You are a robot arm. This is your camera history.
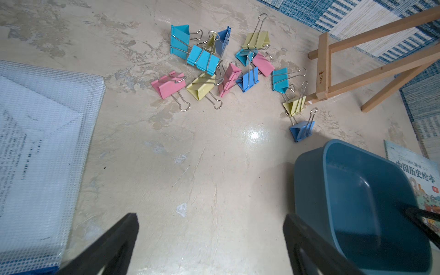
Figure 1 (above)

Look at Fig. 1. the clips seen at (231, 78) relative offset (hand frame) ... right 1.3 inches / up 1.9 inches / forward 8.2 inches
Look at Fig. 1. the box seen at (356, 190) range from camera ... 12.8 inches
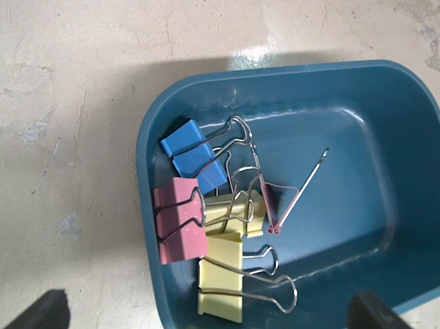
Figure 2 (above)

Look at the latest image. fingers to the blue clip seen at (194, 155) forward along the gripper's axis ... 5.0 inches
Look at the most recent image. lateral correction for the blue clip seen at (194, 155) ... left 0.5 inches
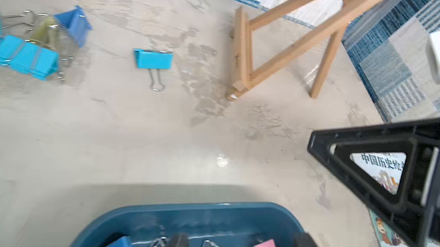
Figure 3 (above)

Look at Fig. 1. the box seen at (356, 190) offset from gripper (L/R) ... right 12.1 inches
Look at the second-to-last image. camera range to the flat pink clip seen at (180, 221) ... 7.5 inches
